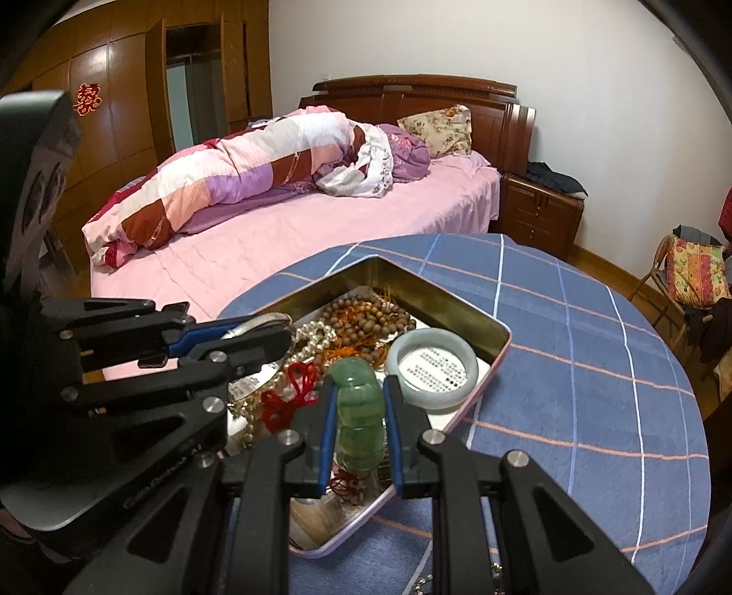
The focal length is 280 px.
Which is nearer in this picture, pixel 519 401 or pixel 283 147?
pixel 519 401

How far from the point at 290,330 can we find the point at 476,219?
48.60 inches

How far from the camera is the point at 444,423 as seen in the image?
0.579 feet

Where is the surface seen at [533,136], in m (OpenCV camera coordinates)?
(1.166, -1.169, 1.307)

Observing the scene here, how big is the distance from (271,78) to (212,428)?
349.5 centimetres

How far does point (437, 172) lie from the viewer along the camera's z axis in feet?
4.06

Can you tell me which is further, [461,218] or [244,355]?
[461,218]

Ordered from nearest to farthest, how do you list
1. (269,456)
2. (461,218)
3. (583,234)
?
(269,456) < (461,218) < (583,234)

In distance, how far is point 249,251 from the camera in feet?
2.13

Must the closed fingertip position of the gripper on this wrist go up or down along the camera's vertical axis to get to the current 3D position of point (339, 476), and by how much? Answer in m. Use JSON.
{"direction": "down", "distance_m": 0.059}

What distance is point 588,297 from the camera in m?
0.27

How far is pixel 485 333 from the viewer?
202mm

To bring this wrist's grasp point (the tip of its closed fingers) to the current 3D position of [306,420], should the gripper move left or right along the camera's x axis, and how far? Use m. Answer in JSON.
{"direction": "left", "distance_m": 0.018}

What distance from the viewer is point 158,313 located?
109 mm

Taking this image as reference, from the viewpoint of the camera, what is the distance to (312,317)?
239 millimetres

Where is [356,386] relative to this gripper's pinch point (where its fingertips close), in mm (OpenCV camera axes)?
(-1, -7, -21)

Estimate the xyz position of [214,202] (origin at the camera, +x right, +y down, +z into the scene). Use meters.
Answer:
(-0.453, -0.349, 0.762)

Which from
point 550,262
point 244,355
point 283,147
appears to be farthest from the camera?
point 283,147

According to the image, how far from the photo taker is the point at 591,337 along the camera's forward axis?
224mm

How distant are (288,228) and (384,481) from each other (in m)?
0.71

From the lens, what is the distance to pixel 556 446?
0.15 meters

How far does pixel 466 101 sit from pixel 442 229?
1.21 meters

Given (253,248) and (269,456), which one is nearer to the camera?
(269,456)

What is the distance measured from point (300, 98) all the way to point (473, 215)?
7.640 feet

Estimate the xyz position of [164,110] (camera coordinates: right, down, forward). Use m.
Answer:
(-1.526, -1.606, 1.381)

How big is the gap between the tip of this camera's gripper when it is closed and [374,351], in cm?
8.8

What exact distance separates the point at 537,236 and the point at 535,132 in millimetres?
754
